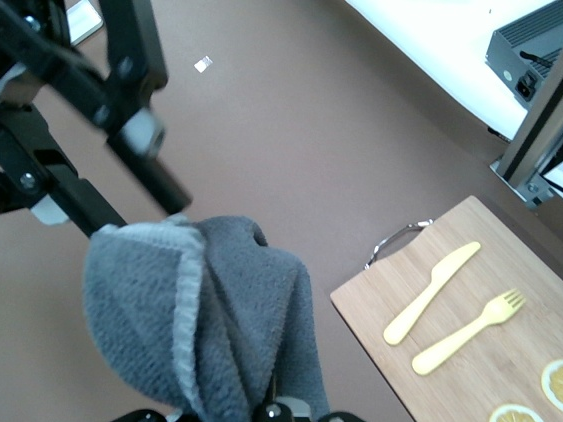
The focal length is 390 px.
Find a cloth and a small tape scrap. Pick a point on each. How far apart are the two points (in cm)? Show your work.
Cloth: pixel (199, 310), depth ≈ 11.9 cm
Small tape scrap: pixel (205, 62), depth ≈ 73.8 cm
Difference in the image plane ≈ 38.4 cm
Depth difference = 73.8 - 11.9 = 61.9 cm
Total distance = √(difference in the image plane² + depth difference²) = √(38.4² + 61.9²) = 72.8 cm
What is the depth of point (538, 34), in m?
0.550
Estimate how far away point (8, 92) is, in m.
0.174
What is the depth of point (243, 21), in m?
0.755
